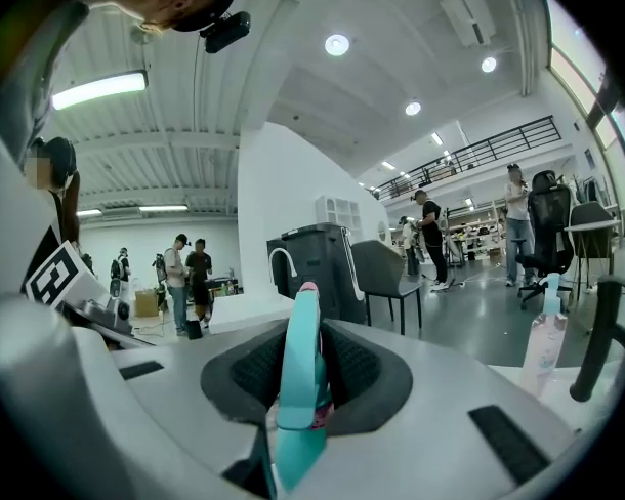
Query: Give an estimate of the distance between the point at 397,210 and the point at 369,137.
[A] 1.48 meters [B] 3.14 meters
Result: B
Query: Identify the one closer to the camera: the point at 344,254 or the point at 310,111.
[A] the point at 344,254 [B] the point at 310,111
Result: A
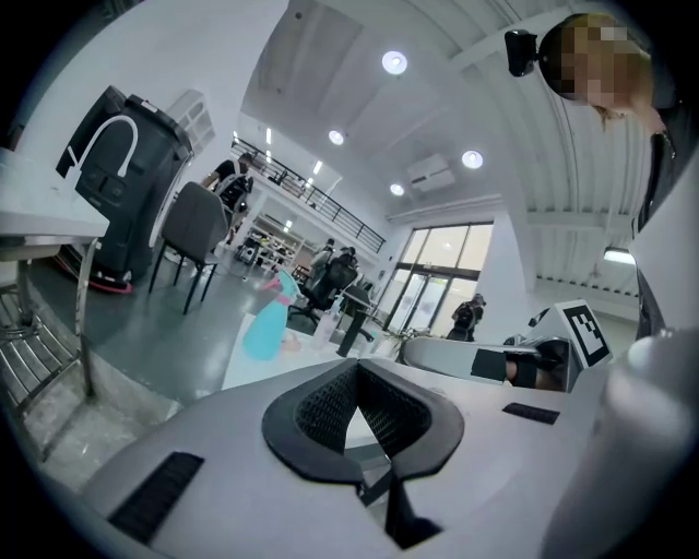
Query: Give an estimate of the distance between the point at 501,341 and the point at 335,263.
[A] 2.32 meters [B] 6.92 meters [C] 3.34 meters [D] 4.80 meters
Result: C
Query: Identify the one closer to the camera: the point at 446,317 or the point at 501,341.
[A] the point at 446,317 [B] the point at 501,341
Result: B
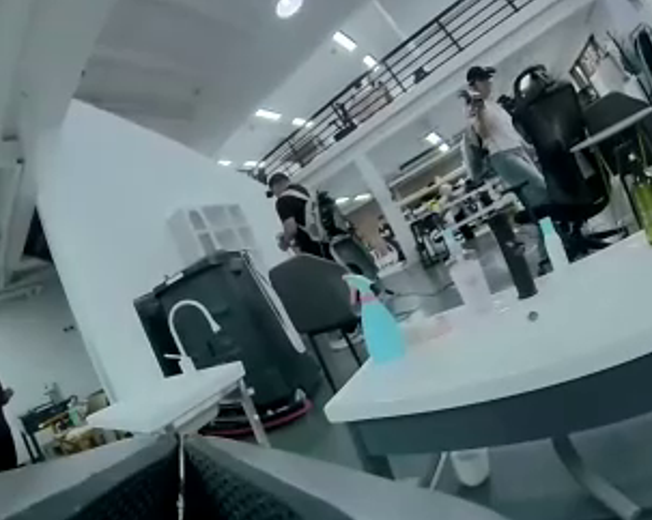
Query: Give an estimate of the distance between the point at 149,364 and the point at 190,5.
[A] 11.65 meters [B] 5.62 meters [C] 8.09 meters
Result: B
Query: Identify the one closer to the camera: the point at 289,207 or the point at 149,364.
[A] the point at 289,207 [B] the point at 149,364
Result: B
